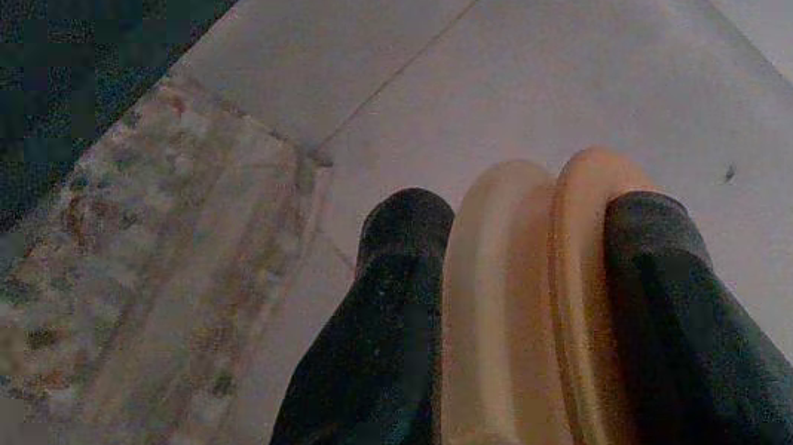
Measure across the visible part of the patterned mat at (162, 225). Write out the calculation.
Actual span ≈ 34.4 cm
Edge pixels: (78, 422), (215, 105)
Span in pixels = √((215 − 78)² + (422 − 105)²) = 345 px
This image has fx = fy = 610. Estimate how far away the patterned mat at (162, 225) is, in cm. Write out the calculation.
Depth = focal length × actual span ÷ span in pixels = 610 × 34.4 ÷ 345 = 60.8 cm
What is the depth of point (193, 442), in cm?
60.8
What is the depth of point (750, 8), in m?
0.583
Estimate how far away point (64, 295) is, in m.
0.592
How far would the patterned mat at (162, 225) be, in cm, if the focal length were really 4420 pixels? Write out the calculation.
Depth = focal length × actual span ÷ span in pixels = 4420 × 34.4 ÷ 345 = 440.7 cm
